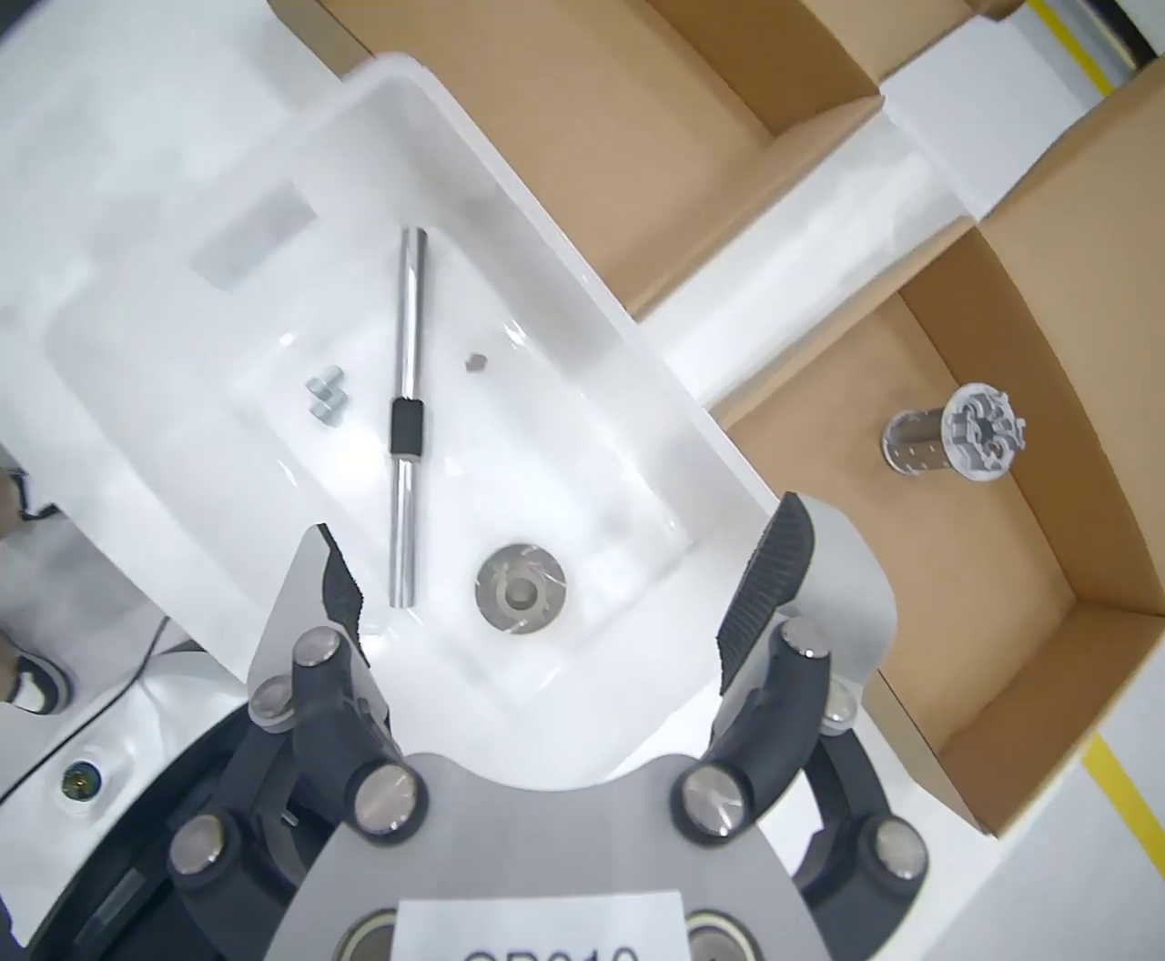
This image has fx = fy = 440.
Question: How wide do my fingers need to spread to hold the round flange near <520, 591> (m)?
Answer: 0.055

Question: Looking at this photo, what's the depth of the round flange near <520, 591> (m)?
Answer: 0.273

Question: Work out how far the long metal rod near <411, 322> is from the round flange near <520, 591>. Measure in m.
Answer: 0.179

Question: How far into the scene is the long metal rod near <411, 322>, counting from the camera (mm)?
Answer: 269

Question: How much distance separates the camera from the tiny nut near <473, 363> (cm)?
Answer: 27.9

